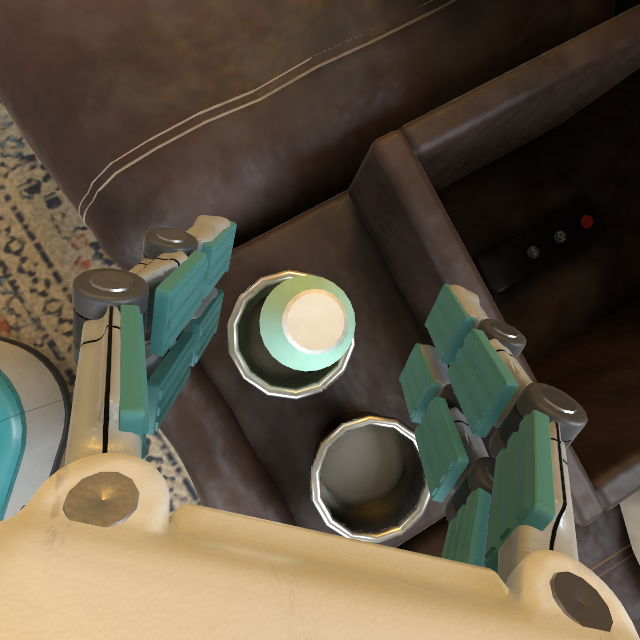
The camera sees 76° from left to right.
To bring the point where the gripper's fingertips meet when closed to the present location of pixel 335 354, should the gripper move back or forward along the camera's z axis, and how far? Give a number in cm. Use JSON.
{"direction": "forward", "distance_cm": 7.5}

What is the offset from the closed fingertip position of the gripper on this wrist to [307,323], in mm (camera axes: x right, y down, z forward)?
(-7, -1, 34)

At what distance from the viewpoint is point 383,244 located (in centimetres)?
32.9

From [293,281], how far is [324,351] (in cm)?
5.6

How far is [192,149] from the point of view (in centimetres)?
32.0

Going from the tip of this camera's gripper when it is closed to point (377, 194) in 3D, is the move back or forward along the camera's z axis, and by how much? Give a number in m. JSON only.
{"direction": "forward", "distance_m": 0.139}

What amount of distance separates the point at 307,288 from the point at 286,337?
0.036m

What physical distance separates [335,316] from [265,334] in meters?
0.053

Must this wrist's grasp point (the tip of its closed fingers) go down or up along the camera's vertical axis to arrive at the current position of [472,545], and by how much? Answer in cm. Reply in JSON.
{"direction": "down", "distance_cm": 4.8}

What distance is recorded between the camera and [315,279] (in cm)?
22.6

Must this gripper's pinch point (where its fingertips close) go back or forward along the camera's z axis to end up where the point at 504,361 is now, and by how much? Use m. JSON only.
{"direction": "back", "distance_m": 0.036}

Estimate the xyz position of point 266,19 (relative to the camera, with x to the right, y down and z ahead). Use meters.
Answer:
(-0.042, -0.234, 0.317)

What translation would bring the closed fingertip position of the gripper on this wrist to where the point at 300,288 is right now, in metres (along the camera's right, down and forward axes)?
(-0.012, -0.019, 0.068)

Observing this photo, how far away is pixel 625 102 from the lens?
0.530 meters

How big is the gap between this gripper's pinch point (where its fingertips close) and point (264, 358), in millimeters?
190

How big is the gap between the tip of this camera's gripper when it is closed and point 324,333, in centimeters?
3.5

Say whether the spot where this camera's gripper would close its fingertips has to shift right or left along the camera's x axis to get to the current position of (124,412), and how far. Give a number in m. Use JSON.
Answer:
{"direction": "left", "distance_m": 0.031}

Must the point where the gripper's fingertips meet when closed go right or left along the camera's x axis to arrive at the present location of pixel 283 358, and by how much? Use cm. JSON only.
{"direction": "left", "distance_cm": 2.1}

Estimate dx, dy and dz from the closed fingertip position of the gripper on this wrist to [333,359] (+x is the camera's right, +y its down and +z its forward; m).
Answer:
(0.006, 0.020, 0.077)

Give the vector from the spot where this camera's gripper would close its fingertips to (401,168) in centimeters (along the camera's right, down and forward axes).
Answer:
(5.0, -9.8, 10.8)
